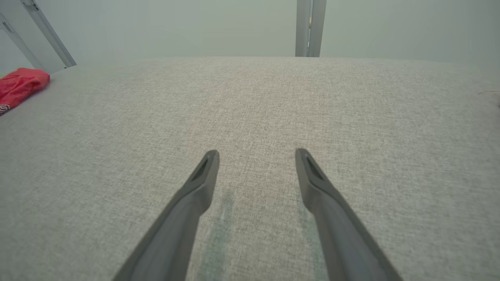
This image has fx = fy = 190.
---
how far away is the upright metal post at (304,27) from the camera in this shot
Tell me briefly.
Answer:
537 mm from the camera.
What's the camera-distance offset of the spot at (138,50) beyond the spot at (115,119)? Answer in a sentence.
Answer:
I'd say 519 mm.
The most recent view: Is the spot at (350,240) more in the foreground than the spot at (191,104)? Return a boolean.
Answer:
true
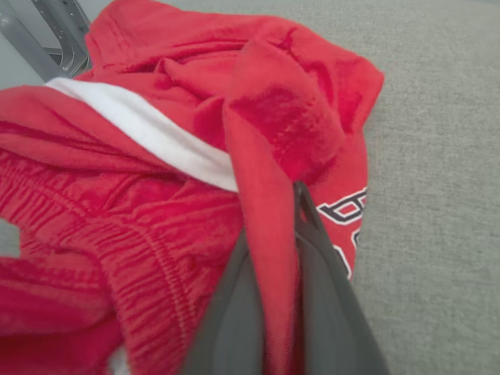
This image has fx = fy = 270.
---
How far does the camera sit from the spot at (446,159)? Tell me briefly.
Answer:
121 mm or so.
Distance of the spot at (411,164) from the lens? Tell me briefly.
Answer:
122 mm from the camera.
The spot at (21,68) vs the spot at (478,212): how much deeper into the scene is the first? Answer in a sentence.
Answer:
That's about 436 mm.
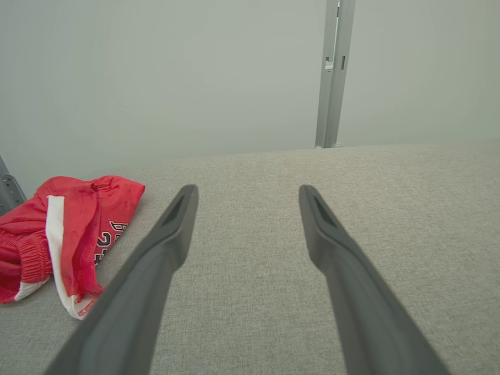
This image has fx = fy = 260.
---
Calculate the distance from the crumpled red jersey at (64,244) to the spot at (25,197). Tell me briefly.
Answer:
Just about 774 mm.
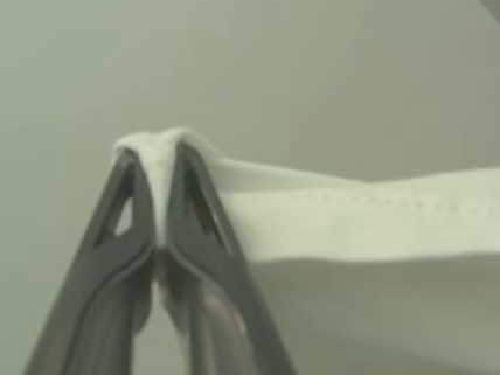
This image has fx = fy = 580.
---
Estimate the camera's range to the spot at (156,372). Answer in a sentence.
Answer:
The depth is 477 mm.
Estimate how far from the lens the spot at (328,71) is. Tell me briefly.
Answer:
Looks like 498 mm.
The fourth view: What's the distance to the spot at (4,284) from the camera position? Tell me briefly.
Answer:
Depth: 473 mm.
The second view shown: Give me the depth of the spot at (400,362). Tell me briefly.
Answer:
87 mm from the camera.
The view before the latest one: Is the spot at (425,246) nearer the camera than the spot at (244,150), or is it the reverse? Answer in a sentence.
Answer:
That would be the spot at (425,246).
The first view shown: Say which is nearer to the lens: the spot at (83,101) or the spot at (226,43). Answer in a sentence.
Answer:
The spot at (83,101) is closest.
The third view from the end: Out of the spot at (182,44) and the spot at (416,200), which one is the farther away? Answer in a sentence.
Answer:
The spot at (182,44) is more distant.
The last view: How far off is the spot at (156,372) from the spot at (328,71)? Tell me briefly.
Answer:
About 289 mm.
